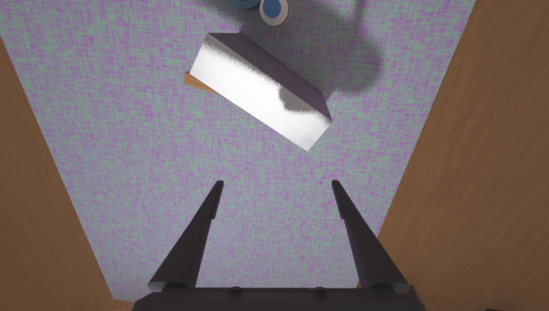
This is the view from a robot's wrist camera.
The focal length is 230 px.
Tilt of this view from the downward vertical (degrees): 28
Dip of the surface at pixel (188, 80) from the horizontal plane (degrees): 0
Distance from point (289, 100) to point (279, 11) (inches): 6.3
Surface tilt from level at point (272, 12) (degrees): 1
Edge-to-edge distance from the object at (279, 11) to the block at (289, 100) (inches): 1.9
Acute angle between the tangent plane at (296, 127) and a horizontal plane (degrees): 0
